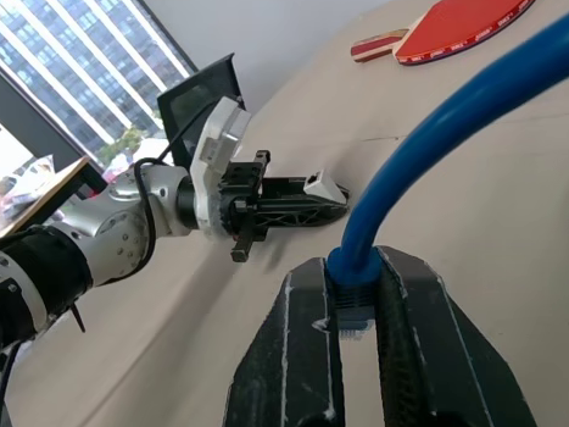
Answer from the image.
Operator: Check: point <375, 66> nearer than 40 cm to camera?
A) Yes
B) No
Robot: B
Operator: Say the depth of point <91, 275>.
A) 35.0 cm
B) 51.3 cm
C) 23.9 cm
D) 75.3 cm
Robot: A
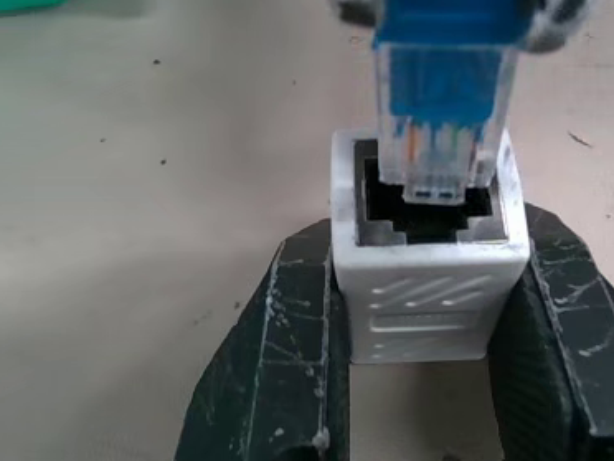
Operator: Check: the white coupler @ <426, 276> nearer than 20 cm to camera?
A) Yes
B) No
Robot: A
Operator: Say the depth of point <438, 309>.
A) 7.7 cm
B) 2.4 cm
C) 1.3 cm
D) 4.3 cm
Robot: A
